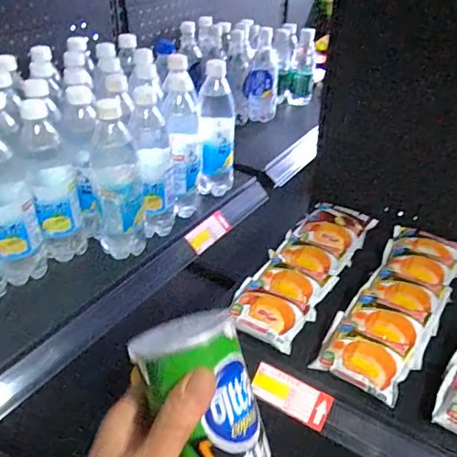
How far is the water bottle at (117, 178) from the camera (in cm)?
65.0
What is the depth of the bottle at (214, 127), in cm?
78.3
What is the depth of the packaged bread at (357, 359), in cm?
53.7
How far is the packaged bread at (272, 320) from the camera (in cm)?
59.4
